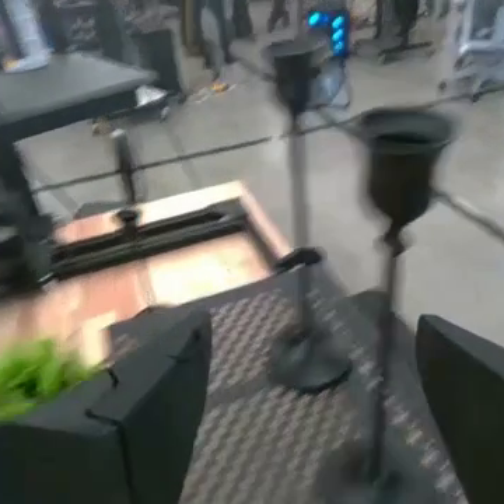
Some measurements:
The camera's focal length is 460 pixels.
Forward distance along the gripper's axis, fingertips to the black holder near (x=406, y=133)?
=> 3 inches
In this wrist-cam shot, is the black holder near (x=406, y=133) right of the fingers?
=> Yep
